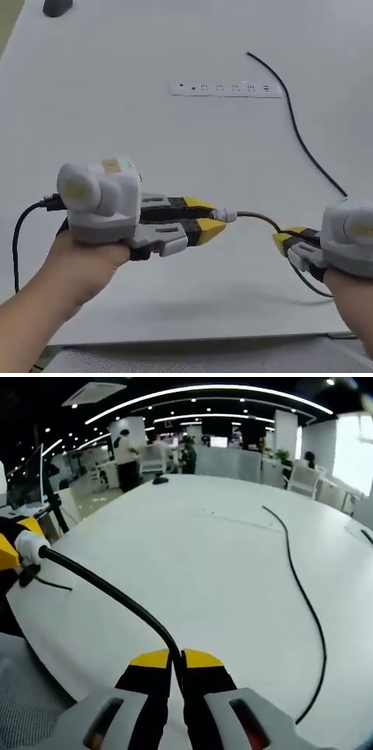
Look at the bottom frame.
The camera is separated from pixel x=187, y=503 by 0.619 m.
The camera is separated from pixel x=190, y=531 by 0.453 m.
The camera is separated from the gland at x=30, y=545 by 0.150 m.
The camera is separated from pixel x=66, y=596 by 0.291 m.
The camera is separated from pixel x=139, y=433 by 3.887 m.
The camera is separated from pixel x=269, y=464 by 2.433 m.
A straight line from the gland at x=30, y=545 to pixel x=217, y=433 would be 3.676 m long.
